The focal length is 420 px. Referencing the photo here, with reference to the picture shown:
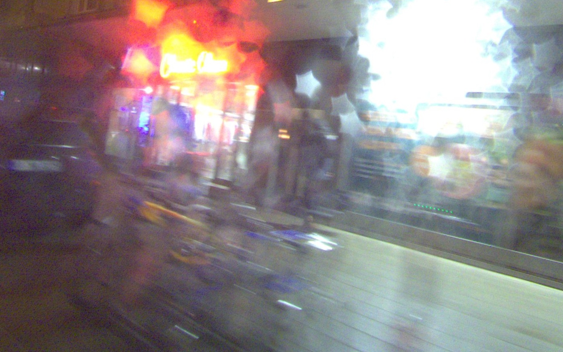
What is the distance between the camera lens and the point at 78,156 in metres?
5.46

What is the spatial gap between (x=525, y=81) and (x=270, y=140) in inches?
196

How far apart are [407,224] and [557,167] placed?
2332 millimetres

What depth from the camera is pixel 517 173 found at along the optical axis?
5.55 meters

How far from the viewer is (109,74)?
1354 centimetres

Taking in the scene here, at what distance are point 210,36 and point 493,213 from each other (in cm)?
449

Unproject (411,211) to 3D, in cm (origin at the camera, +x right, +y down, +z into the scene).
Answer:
(210, 55, 659)

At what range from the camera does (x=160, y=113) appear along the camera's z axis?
39.5 feet

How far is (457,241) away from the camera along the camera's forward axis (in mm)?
5983

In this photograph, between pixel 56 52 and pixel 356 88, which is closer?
pixel 356 88

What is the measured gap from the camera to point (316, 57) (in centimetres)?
812

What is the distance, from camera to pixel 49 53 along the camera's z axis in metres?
17.1

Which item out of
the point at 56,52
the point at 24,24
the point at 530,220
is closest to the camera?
the point at 530,220

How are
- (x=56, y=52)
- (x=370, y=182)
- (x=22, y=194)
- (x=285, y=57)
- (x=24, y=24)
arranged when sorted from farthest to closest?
(x=56, y=52) → (x=24, y=24) → (x=285, y=57) → (x=370, y=182) → (x=22, y=194)

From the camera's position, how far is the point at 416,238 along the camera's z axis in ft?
21.4

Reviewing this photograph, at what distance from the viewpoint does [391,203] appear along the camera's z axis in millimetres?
6855

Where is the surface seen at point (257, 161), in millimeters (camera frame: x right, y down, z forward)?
(-502, -300, 9112)

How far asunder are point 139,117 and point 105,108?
1249 mm

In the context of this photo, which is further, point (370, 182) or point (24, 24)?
point (24, 24)

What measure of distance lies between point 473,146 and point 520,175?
781mm

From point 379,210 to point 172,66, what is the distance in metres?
6.88

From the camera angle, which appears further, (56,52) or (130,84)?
(56,52)

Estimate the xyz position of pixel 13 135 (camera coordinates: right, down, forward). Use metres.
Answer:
(-2.98, -0.45, 5.08)
